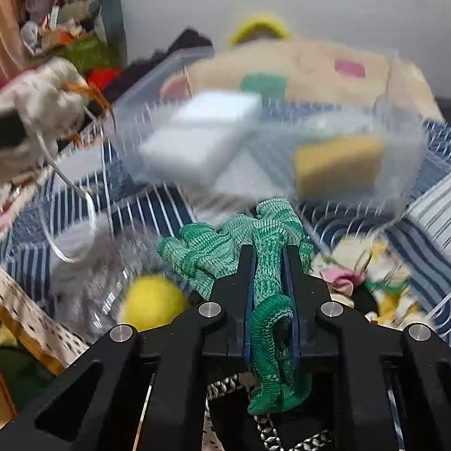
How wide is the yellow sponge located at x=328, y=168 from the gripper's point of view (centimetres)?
5.9 centimetres

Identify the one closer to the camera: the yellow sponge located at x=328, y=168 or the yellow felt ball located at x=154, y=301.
the yellow felt ball

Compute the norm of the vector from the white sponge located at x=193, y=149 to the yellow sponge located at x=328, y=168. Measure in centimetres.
9.9 centimetres

